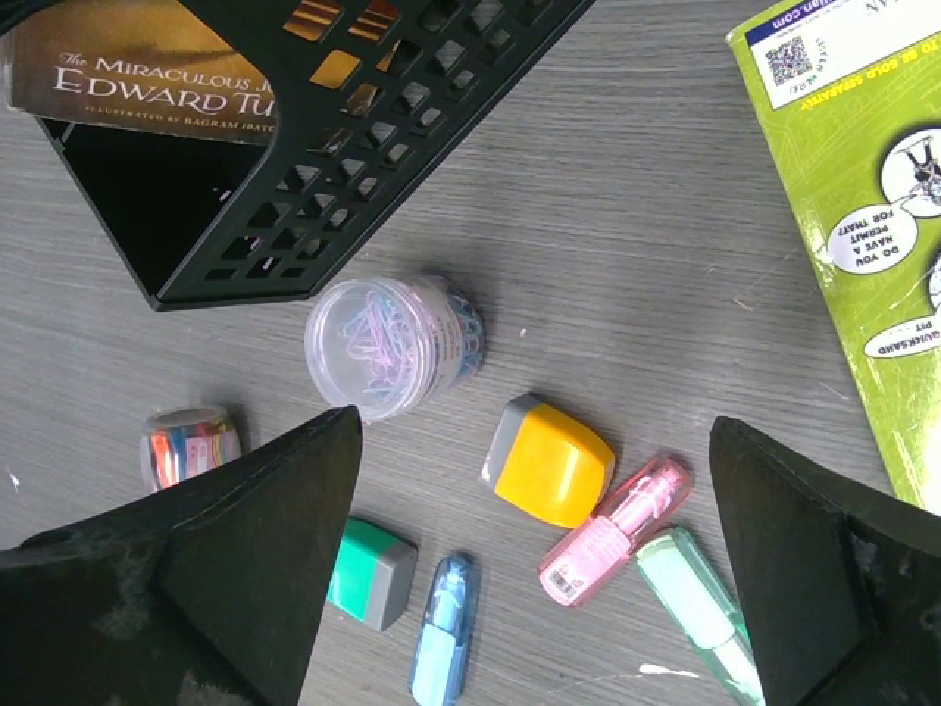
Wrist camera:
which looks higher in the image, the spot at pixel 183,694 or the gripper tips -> The gripper tips.
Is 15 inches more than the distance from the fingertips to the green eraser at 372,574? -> Yes.
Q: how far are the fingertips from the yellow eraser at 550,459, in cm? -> 12.1 centimetres.
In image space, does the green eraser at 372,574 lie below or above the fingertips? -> Below.
